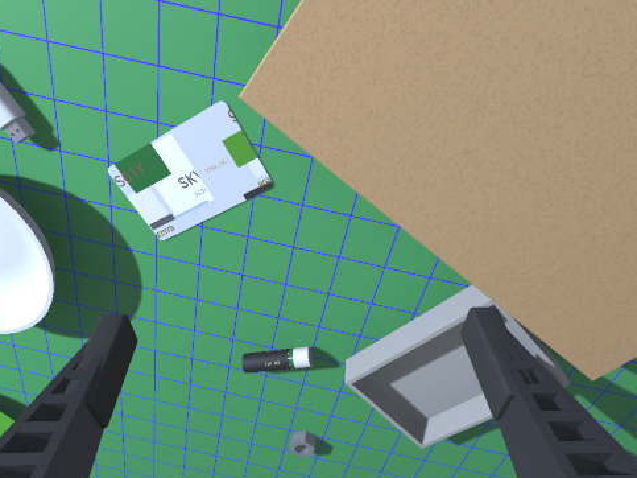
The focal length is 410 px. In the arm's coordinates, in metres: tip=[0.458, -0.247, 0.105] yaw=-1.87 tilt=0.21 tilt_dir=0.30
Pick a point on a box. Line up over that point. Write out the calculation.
Box: at (483, 145)
Going straight down, the gripper lands at: (322, 188)
Error right in the picture ≈ 0.071 m
Error up in the picture ≈ 0.035 m
Picture right, in the arm's axes = (cos(yaw), sin(yaw)) = (cos(-1.87), sin(-1.87)) = (-0.295, -0.956)
Picture up, in the arm's axes = (-sin(yaw), cos(yaw)) = (0.956, -0.295)
Move = error right × picture right + error up × picture up = 0.071 × (-0.295, -0.956) + 0.035 × (0.956, -0.295) = (0.013, -0.078) m
Goal = tip + move = (0.458, -0.247) + (0.013, -0.078) = (0.471, -0.325) m
Distance to move = √(0.013² + (-0.078)²) = 0.079 m
Lined up to begin with (within 0.02 m)? 0.079 ≥ 0.02, so no
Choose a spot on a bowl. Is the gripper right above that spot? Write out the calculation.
Bowl: at (1, 262)
Going straight down, the gripper lands at: (322, 188)
Error right in the picture ≈ -0.222 m
Error up in the picture ≈ -0.058 m
Picture right, in the arm's axes = (cos(yaw), sin(yaw)) = (cos(-1.87), sin(-1.87)) = (-0.295, -0.956)
Picture up, in the arm's axes = (-sin(yaw), cos(yaw)) = (0.956, -0.295)
Move = error right × picture right + error up × picture up = -0.222 × (-0.295, -0.956) + (-0.058) × (0.956, -0.295) = (0.010, 0.229) m
Goal = tip + move = (0.458, -0.247) + (0.010, 0.229) = (0.468, -0.018) m
Distance to move = √(0.010² + 0.229²) = 0.229 m
Lined up (within 0.02 m)? 0.229 ≥ 0.02, so no
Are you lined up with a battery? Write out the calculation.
Battery: at (277, 359)
Going straight down, the gripper lands at: (322, 188)
Error right in the picture ≈ -0.030 m
Error up in the picture ≈ -0.124 m
Picture right, in the arm's axes = (cos(yaw), sin(yaw)) = (cos(-1.87), sin(-1.87)) = (-0.295, -0.956)
Picture up, in the arm's axes = (-sin(yaw), cos(yaw)) = (0.956, -0.295)
Move = error right × picture right + error up × picture up = -0.030 × (-0.295, -0.956) + (-0.124) × (0.956, -0.295) = (-0.110, 0.065) m
Goal = tip + move = (0.458, -0.247) + (-0.110, 0.065) = (0.348, -0.182) m
Distance to move = √((-0.110)² + 0.065²) = 0.128 m
Lined up (within 0.02 m)? 0.128 ≥ 0.02, so no
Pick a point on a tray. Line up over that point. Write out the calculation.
Tray: at (434, 371)
Going straight down, the gripper lands at: (322, 188)
Error right in the picture ≈ 0.081 m
Error up in the picture ≈ -0.135 m
Picture right, in the arm's axes = (cos(yaw), sin(yaw)) = (cos(-1.87), sin(-1.87)) = (-0.295, -0.956)
Picture up, in the arm's axes = (-sin(yaw), cos(yaw)) = (0.956, -0.295)
Move = error right × picture right + error up × picture up = 0.081 × (-0.295, -0.956) + (-0.135) × (0.956, -0.295) = (-0.153, -0.038) m
Goal = tip + move = (0.458, -0.247) + (-0.153, -0.038) = (0.305, -0.285) m
Distance to move = √((-0.153)² + (-0.038)²) = 0.158 m
Lined up to begin with (within 0.02 m)? 0.158 ≥ 0.02, so no
